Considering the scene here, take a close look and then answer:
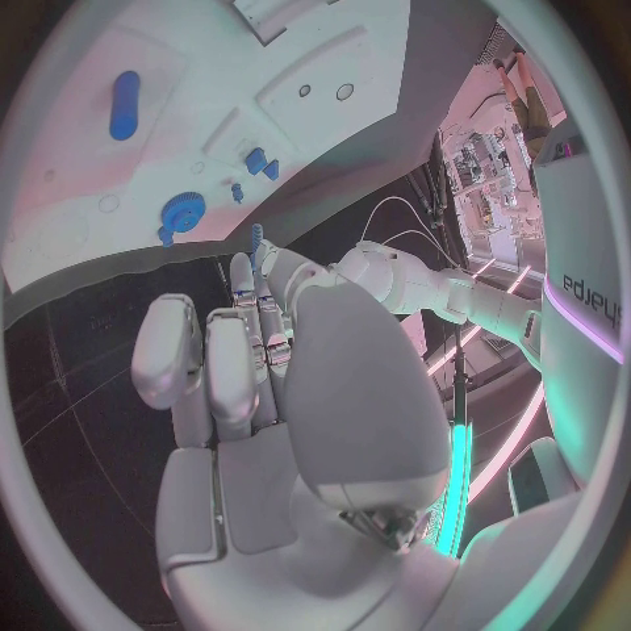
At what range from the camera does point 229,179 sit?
0.20 m

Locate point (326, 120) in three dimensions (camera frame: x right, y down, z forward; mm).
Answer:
(22, -195, 171)

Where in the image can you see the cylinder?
(124, 104)

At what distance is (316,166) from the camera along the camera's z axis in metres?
0.28

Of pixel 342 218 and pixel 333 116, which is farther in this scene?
pixel 342 218

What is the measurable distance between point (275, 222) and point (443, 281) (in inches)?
18.01

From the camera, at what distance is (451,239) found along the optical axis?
1.07 meters

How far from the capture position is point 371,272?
0.27 metres

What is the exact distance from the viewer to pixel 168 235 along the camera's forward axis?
0.20 meters

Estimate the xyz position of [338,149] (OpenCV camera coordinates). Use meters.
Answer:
(0.050, -0.225, 0.250)

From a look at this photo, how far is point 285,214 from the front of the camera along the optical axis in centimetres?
44.1

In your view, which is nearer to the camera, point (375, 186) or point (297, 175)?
point (297, 175)

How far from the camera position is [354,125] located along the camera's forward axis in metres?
0.20

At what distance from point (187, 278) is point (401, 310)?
0.91 metres

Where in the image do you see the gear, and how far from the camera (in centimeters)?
(183, 210), 17.7 centimeters

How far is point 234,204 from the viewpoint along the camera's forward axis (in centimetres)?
26.4

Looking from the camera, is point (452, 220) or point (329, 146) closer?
point (329, 146)

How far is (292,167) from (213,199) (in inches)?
5.07

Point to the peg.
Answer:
(257, 237)

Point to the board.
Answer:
[79,197]

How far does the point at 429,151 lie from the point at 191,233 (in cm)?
66.8
